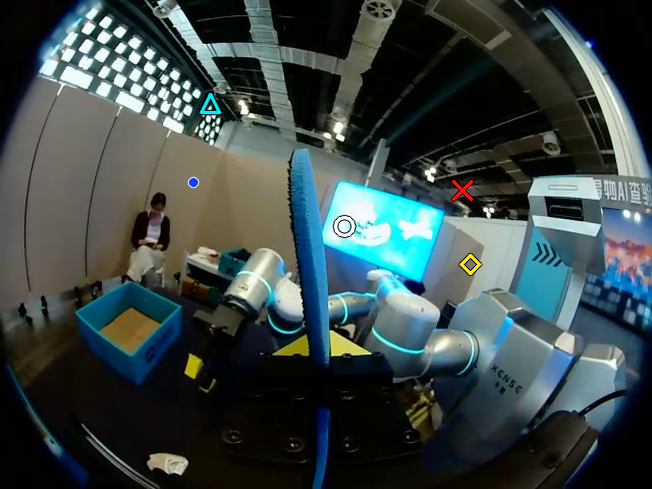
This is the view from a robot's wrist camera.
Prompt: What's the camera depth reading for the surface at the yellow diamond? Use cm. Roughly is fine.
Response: 244 centimeters

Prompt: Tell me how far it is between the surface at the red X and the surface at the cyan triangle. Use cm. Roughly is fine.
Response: 871 centimeters

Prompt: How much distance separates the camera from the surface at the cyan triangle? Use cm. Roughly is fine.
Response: 496 centimeters

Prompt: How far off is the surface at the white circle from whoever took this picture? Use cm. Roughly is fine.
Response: 204 centimeters

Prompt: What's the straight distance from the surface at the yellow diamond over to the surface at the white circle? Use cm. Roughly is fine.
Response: 187 centimeters

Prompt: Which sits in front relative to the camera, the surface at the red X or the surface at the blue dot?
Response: the surface at the blue dot

